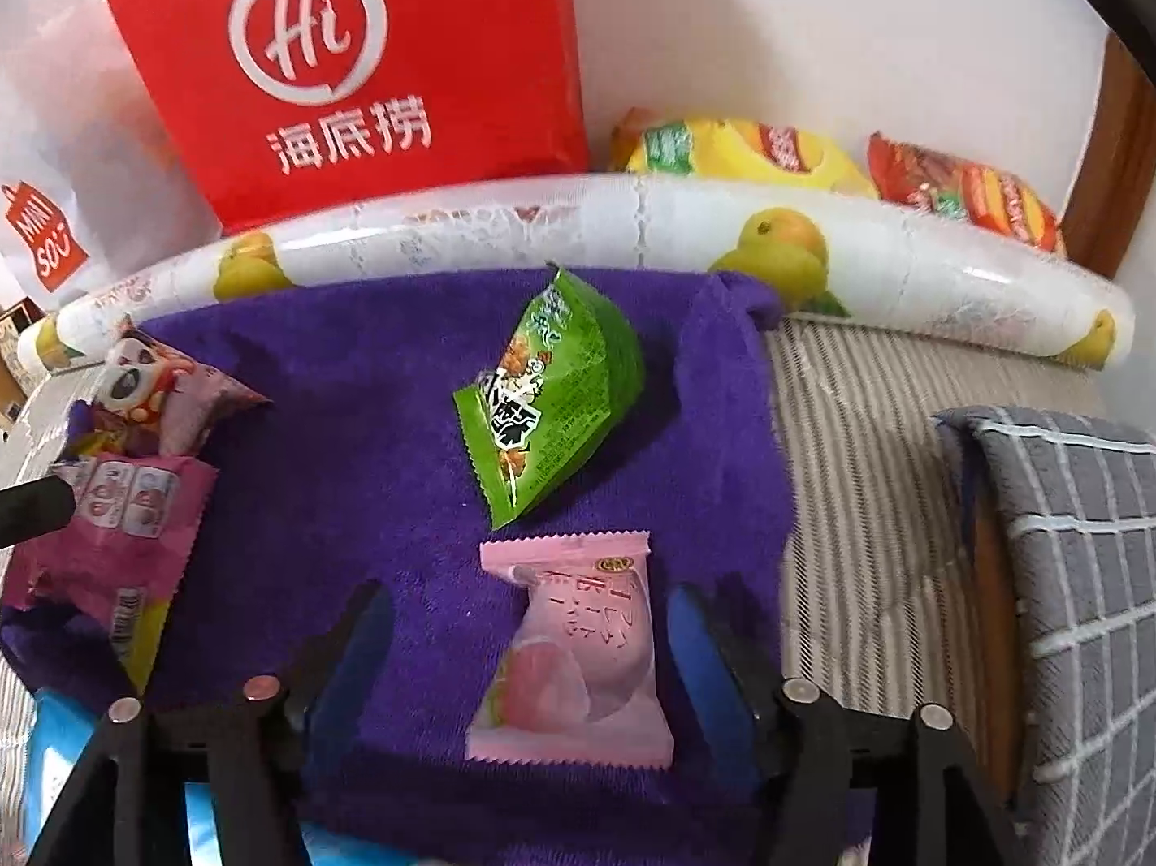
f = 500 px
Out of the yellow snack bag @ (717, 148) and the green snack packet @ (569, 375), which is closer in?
I'd say the green snack packet.
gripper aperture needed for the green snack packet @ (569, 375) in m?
Approximately 0.042 metres.
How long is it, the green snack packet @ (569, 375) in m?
around 0.075 metres
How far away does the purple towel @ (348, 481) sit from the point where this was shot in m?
The purple towel @ (348, 481) sits about 0.191 metres away.
